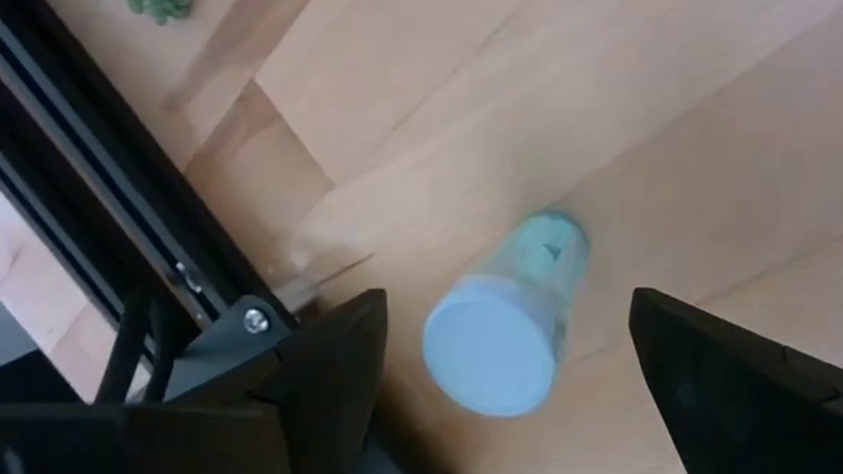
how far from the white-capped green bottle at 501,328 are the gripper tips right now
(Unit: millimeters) 29 millimeters
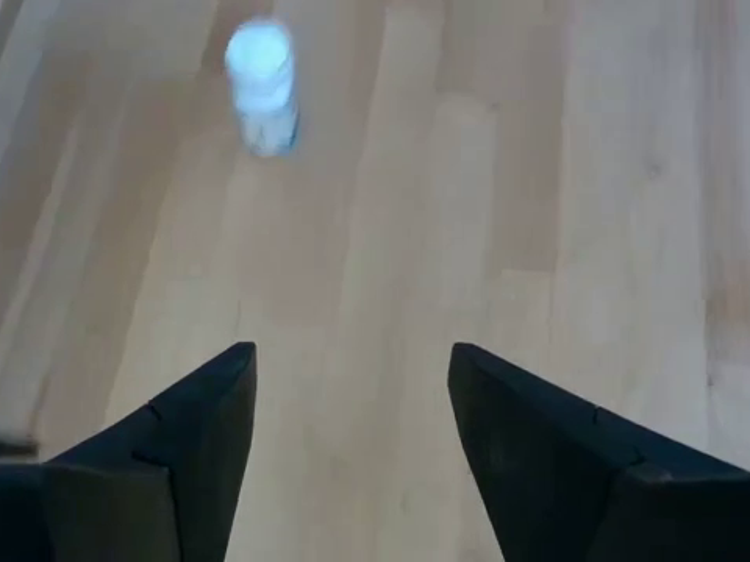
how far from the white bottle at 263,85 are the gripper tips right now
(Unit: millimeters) 247 millimeters
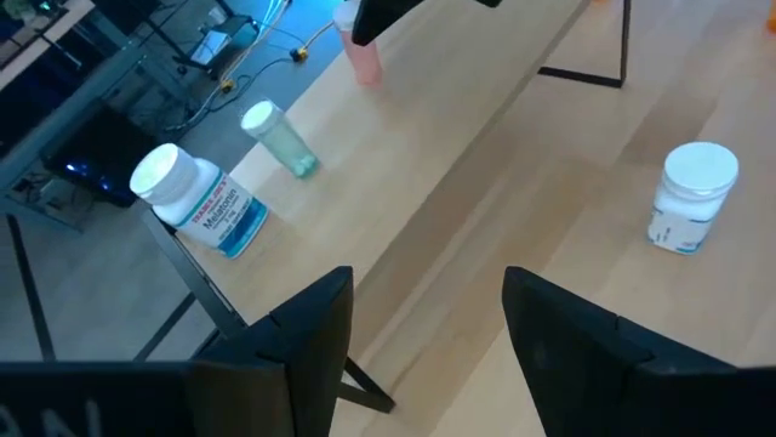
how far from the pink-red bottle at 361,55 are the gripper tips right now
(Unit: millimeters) 252 millimeters
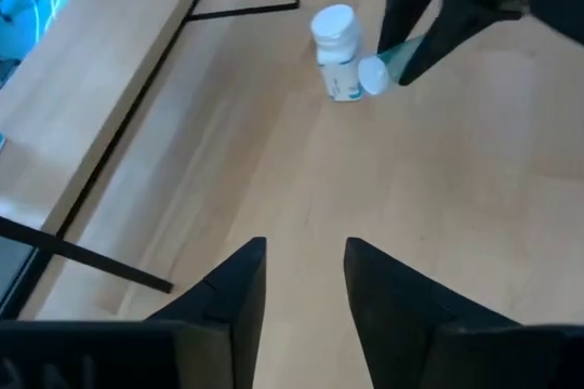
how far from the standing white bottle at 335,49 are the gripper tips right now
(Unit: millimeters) 260 millimeters
